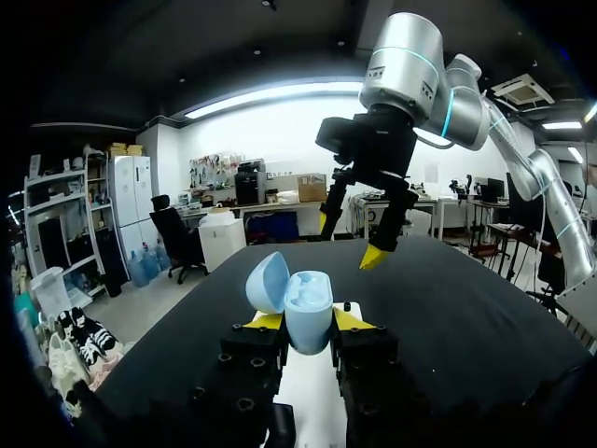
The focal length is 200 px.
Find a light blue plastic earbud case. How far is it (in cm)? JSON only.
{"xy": [306, 304], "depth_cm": 9.7}
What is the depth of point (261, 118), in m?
2.840
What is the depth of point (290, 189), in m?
2.946
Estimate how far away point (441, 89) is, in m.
0.176
